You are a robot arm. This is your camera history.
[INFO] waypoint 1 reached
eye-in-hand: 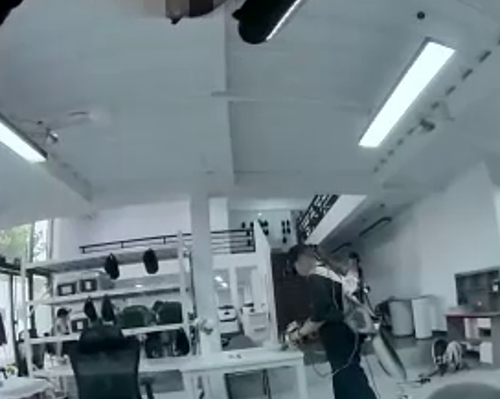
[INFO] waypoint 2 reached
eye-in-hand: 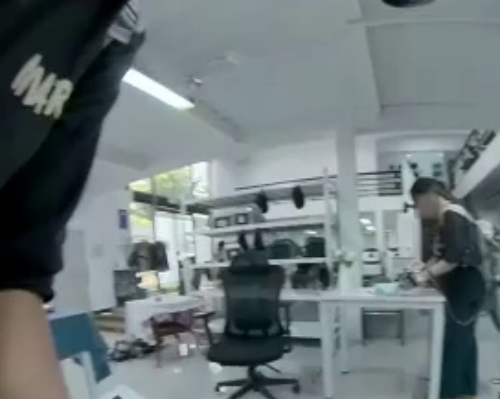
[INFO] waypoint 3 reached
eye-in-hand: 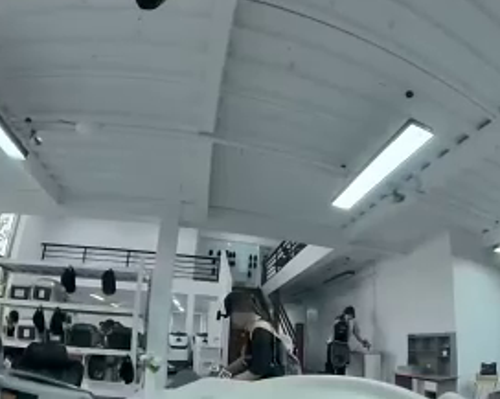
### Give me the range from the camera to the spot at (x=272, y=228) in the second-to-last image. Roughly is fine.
3.5 m

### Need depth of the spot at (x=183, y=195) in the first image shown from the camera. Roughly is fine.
4.0 m

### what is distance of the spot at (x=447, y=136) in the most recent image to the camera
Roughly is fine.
2.2 m

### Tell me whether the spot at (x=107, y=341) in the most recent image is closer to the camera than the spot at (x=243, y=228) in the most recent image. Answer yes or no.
yes

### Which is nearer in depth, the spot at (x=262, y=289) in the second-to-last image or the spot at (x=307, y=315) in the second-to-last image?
the spot at (x=262, y=289) in the second-to-last image

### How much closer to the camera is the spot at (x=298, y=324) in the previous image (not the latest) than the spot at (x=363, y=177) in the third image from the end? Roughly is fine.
0.6 m

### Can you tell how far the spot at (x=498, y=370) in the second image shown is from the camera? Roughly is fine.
1.4 m

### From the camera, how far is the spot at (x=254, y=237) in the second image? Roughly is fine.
3.4 m

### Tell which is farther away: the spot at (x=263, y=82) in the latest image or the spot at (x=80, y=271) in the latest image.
the spot at (x=80, y=271) in the latest image

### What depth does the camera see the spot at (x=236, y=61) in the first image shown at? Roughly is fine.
2.3 m

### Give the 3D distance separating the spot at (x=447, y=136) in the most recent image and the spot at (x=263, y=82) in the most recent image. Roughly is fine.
1.6 m

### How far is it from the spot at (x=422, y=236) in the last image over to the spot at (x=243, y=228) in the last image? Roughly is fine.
2.8 m

